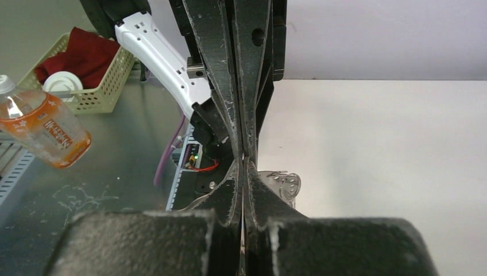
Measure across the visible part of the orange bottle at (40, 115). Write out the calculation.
Real size ≈ 9.8 cm
Endpoints: (20, 142), (55, 97)
Size in pixels = √((55 − 20)² + (142 − 97)²) = 57 px
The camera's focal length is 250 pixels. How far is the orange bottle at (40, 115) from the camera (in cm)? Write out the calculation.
Depth = focal length × real size ÷ size in pixels = 250 × 9.8 ÷ 57 = 43.0 cm
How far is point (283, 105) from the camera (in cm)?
62.1
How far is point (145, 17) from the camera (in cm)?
41.8
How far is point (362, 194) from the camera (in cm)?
46.3
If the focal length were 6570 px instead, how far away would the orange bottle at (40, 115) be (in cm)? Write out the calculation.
Depth = focal length × real size ÷ size in pixels = 6570 × 9.8 ÷ 57 = 1129.6 cm
